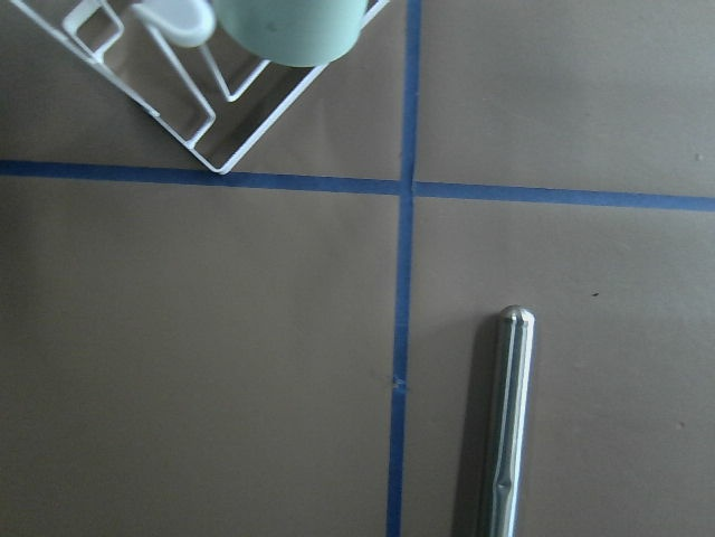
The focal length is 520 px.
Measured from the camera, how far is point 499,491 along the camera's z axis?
349 millimetres

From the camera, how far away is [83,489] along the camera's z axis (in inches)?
13.60

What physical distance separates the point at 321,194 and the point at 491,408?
0.187 metres

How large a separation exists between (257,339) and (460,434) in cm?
15.4

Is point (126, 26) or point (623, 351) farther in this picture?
point (623, 351)

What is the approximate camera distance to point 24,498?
13.53 inches

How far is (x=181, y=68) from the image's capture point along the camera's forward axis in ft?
1.104

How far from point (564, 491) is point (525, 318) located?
0.128 m

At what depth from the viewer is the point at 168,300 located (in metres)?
0.344

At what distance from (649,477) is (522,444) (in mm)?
103

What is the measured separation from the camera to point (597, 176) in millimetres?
358

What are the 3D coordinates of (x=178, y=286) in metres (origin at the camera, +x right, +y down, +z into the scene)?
(-0.119, 0.010, 0.344)

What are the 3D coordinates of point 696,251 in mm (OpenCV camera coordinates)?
(238, -14, 364)

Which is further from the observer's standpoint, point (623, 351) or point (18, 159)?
point (623, 351)

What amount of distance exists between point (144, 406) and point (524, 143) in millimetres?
311

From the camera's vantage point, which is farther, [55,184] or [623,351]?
[623,351]

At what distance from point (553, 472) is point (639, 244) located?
0.170m

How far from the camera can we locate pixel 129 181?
0.339 m

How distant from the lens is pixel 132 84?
1.103 ft

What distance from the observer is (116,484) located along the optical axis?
347 millimetres

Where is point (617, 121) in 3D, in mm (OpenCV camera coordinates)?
(179, -103, 357)
